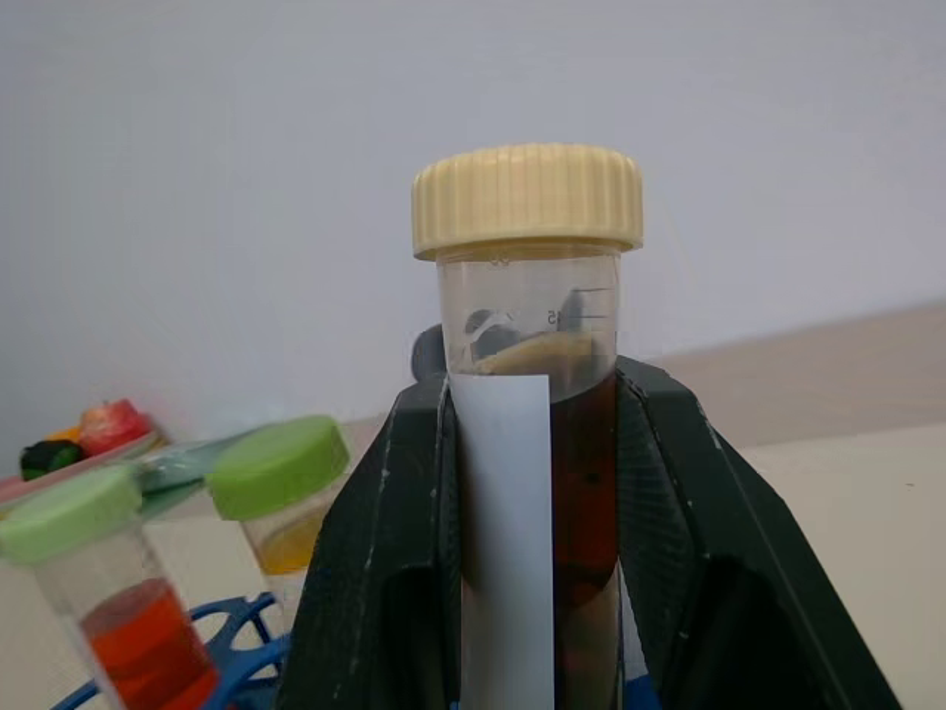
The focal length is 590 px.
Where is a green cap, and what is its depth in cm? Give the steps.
Pixel: (281, 465)
Endpoints: (212, 495), (340, 438)
Apparent size = sqrt((340 - 212)^2 + (495 - 438)^2) = 140 px
True size ≈ 3.4 cm
Distance from the camera = focal length * true size / apparent size = 590 * 3.4 / 140 = 14.3 cm
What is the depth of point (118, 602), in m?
0.166
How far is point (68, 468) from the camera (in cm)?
65.4
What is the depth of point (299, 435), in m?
0.149
